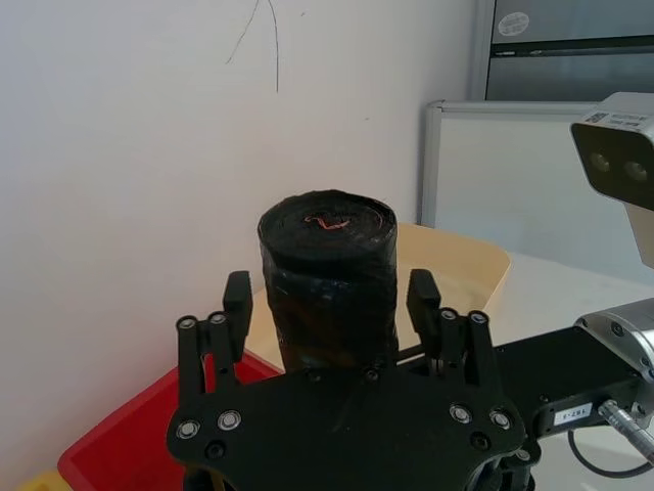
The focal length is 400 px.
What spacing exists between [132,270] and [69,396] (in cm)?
13.7

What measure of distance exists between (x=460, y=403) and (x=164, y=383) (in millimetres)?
382

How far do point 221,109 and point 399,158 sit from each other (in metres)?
0.490

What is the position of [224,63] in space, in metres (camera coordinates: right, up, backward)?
(-0.113, 0.204, -0.446)

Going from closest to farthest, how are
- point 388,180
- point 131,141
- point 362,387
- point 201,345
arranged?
1. point 362,387
2. point 201,345
3. point 131,141
4. point 388,180

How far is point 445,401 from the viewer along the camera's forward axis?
0.114 metres

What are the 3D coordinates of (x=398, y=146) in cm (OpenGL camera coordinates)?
(15.3, 21.2, -85.0)

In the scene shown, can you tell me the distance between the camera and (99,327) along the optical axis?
0.405 m

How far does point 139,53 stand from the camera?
368 millimetres

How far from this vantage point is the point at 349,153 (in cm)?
70.3

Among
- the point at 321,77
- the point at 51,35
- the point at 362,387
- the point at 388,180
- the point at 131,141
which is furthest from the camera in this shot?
the point at 388,180

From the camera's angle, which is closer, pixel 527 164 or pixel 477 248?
pixel 477 248

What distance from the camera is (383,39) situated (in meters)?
0.700

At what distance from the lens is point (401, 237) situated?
2.352 ft

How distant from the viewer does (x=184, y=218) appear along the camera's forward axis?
457 mm

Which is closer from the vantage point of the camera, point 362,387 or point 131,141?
point 362,387

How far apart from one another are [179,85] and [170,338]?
0.286m

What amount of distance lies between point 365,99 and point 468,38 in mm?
525

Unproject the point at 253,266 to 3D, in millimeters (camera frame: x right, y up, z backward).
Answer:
(-102, -27, -572)

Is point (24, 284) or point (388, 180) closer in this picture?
point (24, 284)

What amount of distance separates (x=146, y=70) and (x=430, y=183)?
74.3cm

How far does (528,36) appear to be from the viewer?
3.705 feet

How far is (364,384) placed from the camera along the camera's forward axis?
0.395ft
